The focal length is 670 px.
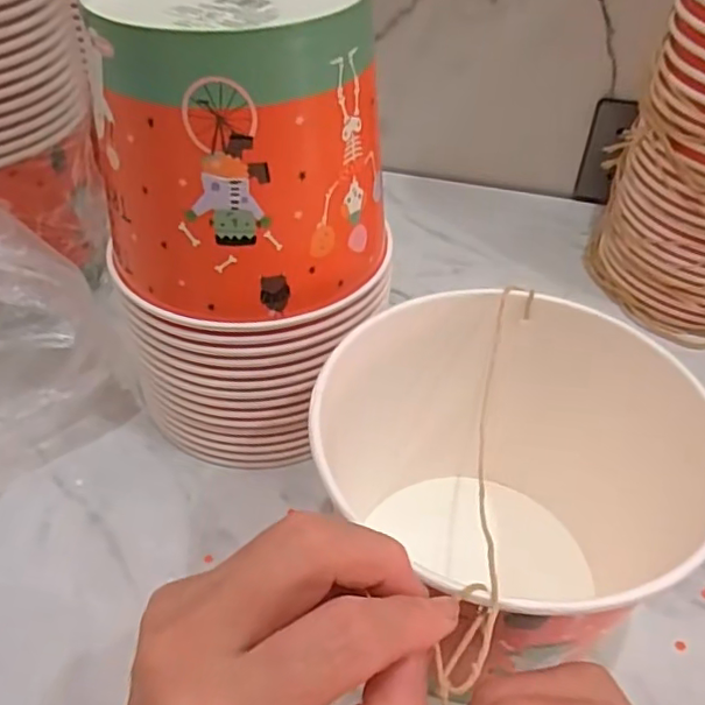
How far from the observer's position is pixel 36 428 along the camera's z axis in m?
0.420

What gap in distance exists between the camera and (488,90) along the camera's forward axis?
2.016 ft

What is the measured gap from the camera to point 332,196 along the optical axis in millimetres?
324

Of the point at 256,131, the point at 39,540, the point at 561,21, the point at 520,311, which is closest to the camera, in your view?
the point at 256,131

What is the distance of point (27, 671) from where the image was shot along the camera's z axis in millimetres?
321

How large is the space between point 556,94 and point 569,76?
0.017m

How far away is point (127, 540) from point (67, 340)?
11.8cm

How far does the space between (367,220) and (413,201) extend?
0.301 meters

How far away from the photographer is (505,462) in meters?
0.391

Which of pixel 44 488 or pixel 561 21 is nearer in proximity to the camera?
pixel 44 488

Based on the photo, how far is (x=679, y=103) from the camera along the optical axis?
17.92 inches

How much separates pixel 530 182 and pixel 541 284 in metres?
0.145

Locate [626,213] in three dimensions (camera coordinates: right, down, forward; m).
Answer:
(0.205, -0.103, 0.519)

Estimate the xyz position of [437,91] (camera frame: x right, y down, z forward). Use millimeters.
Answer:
(76, -234, 625)

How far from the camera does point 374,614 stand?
7.03 inches

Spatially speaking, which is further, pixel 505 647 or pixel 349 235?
pixel 349 235

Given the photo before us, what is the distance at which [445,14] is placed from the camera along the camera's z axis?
1.928 ft

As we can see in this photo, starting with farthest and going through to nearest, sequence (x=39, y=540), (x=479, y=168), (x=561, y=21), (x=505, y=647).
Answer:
(x=479, y=168) → (x=561, y=21) → (x=39, y=540) → (x=505, y=647)

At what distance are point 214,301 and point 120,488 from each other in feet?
0.484

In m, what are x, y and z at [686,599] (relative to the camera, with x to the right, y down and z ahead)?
(0.179, 0.133, 0.360)

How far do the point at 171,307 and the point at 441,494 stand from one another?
0.611 ft

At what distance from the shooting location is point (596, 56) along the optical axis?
1.895 ft

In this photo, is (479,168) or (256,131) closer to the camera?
(256,131)
